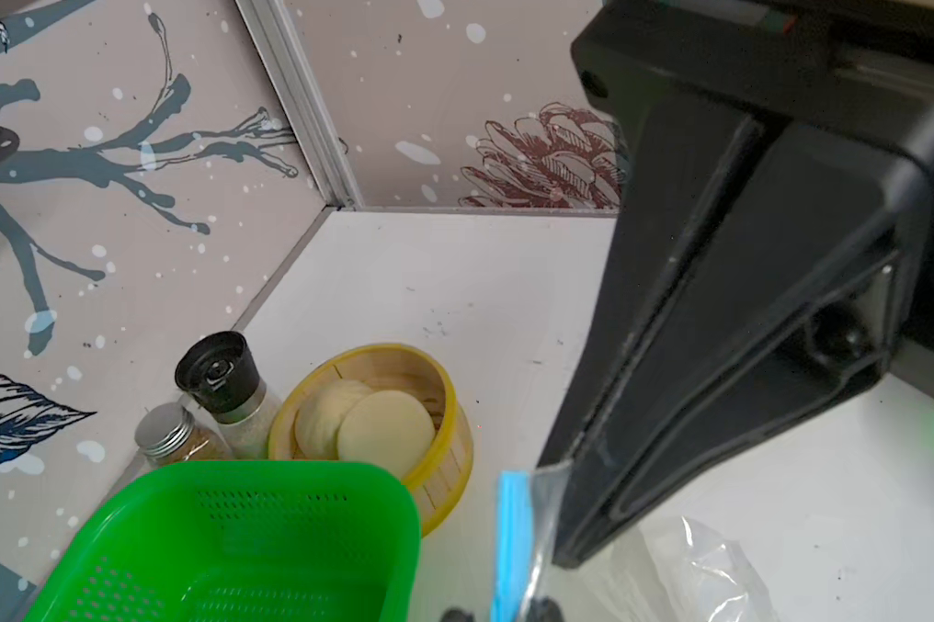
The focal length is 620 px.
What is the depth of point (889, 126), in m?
0.091
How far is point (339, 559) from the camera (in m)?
0.484
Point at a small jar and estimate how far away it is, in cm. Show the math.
Position in the image: (216, 372)
Edges: (196, 344), (268, 433)
Span in the image = √((268 - 196)² + (433 - 344)²) = 114 px
Real span ≈ 9.5 cm
Depth = focal length · real span / span in the image = 620 · 9.5 / 114 = 51.7 cm
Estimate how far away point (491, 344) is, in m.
0.640
